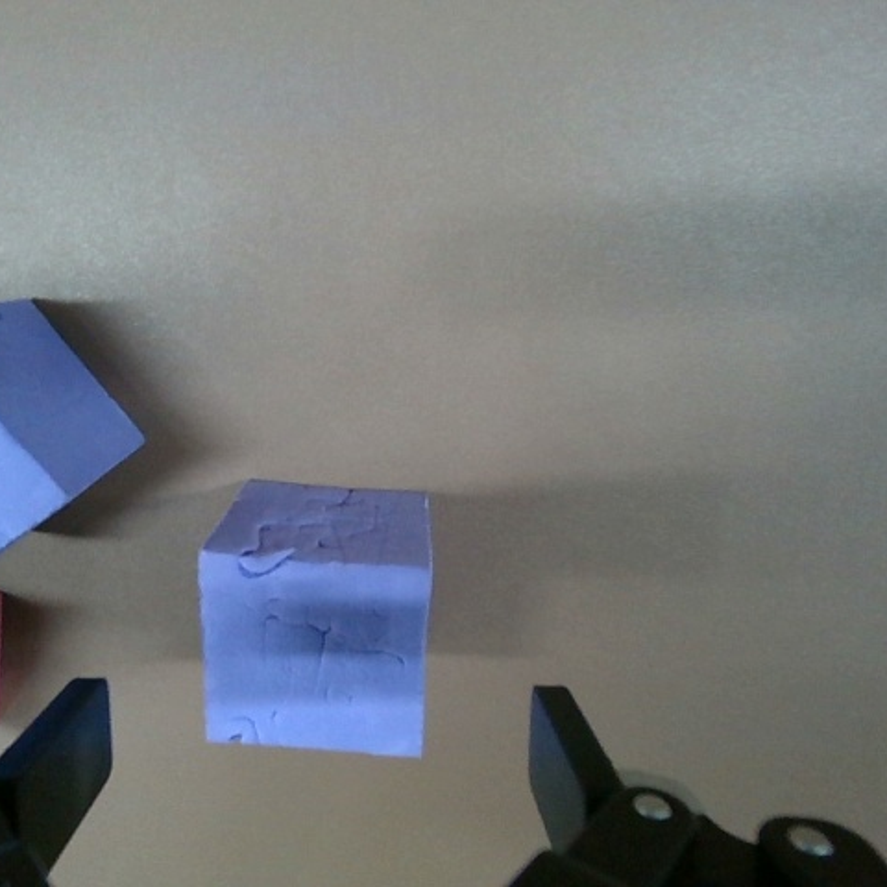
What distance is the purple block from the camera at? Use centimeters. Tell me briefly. It's 19.1 cm away.
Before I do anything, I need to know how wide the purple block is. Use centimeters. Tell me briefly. It measures about 6.2 cm.
